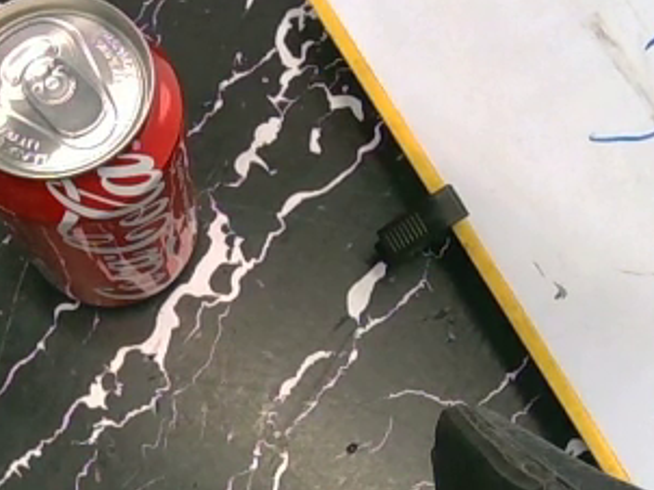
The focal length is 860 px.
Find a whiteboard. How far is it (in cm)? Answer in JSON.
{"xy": [633, 22], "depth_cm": 27.1}
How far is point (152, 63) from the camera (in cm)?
22.3
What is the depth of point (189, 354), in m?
0.321
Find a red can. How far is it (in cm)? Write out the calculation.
Pixel: (66, 133)
Opposite edges: (0, 214), (173, 73)
Size in the image = sqrt((173 - 0)^2 + (214 - 73)^2) = 223 px
Actual size ≈ 6.0 cm
Distance = focal length * actual size / size in the image = 860 * 6.0 / 223 = 23.1 cm
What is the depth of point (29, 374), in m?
0.320
